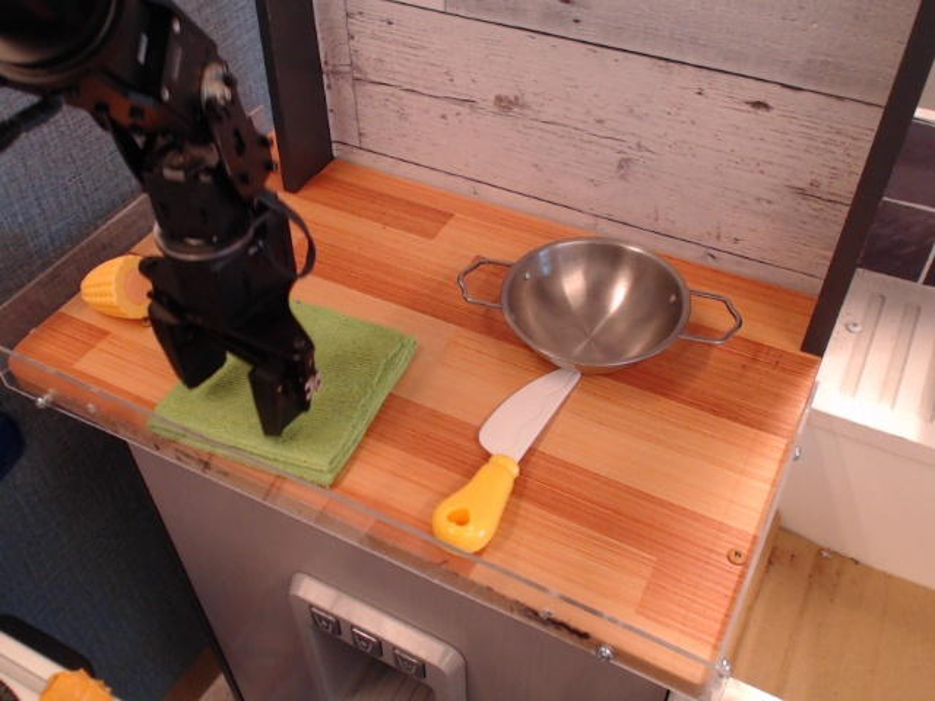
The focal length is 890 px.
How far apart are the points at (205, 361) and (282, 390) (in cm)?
7.4
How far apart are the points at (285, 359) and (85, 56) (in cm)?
17.2
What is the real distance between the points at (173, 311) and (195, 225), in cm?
8.0
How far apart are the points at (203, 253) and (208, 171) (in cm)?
3.5
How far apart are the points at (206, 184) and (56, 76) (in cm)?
9.9
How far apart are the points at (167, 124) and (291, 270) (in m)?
0.12
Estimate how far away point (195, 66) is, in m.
0.30
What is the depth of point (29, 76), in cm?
24.4
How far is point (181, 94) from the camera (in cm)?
29.7
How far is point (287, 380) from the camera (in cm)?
40.1
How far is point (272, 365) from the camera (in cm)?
39.6
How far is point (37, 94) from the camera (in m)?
0.29
